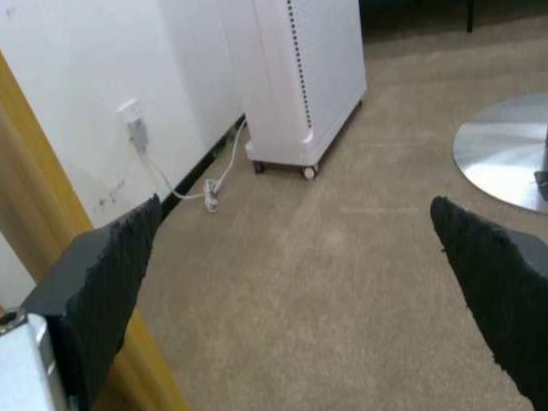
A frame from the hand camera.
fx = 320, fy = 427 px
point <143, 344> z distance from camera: 531 mm.
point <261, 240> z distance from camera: 1119 mm.
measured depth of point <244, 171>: 1476 mm.
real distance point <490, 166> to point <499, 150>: 78 mm.
